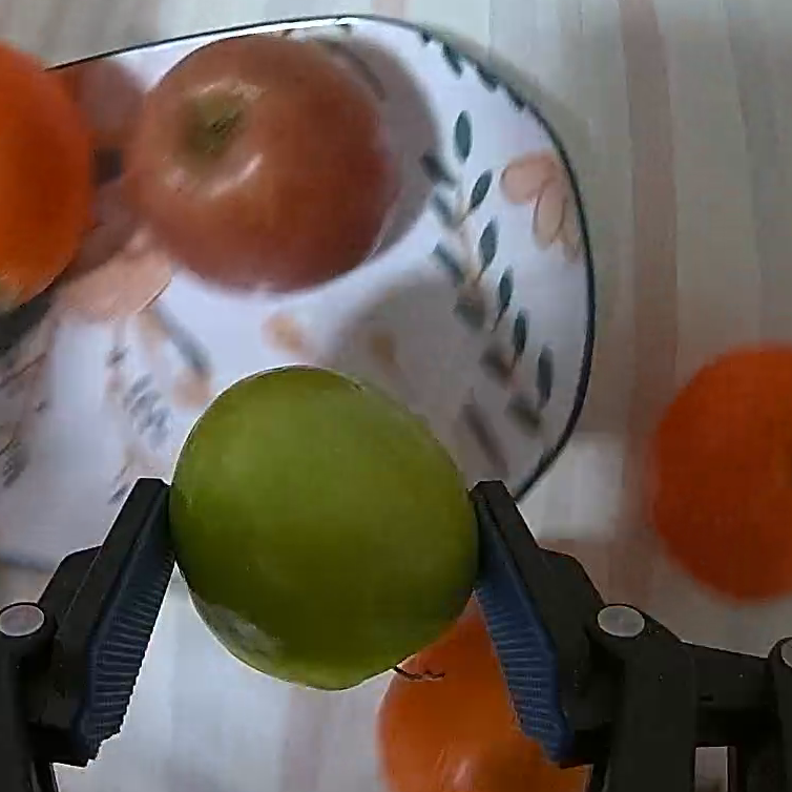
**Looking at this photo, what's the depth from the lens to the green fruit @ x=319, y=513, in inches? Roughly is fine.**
It's 4 in away.

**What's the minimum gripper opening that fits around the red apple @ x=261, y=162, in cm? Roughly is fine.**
Maybe 6 cm.

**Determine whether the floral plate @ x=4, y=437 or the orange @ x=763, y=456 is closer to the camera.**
The orange is the nearer one.

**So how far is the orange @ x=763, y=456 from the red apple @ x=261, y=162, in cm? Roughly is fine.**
That's roughly 12 cm.

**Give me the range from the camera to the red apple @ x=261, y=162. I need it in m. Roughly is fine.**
Looks like 0.13 m.

